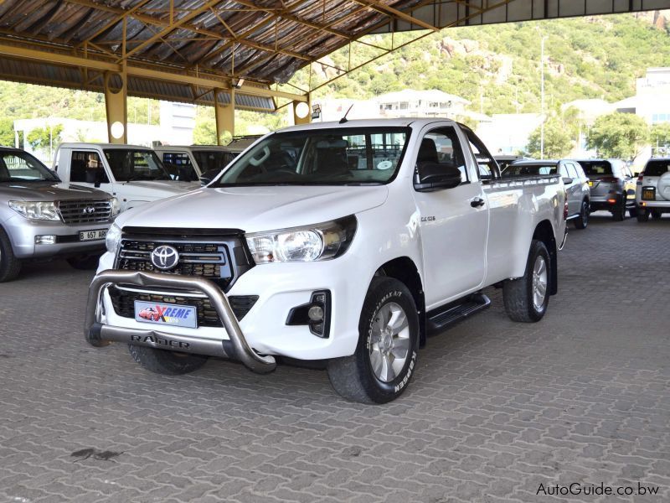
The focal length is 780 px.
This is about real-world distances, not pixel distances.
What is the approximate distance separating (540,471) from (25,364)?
13.7ft

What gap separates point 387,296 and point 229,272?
1.02m

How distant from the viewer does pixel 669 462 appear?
4.03 m

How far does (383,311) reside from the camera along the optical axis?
16.2 ft

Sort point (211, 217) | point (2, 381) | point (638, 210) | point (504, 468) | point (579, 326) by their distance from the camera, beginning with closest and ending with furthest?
1. point (504, 468)
2. point (211, 217)
3. point (2, 381)
4. point (579, 326)
5. point (638, 210)

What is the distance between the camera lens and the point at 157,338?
15.3 feet

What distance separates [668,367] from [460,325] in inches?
82.3

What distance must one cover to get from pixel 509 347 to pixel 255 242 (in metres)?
3.00

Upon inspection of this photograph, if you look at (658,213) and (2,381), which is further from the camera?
(658,213)

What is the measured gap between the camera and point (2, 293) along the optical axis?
31.8 feet

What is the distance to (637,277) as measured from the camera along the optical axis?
10938mm

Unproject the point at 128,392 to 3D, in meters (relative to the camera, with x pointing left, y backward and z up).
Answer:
(1.44, -5.42, -0.99)

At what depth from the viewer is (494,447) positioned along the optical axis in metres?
4.27

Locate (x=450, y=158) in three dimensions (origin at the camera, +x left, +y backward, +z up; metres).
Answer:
(-0.94, -6.32, 0.75)

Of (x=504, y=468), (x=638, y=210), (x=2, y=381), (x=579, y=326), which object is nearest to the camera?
(x=504, y=468)

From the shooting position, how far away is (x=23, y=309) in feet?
28.1

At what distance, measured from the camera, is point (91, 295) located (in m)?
4.89

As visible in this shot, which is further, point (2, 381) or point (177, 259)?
point (2, 381)

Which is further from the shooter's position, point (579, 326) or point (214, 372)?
point (579, 326)

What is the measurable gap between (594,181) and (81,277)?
1477 centimetres

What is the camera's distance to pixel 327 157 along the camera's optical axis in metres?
5.94

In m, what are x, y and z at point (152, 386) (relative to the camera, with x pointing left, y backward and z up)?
(1.31, -5.56, -0.97)

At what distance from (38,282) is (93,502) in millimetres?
7696
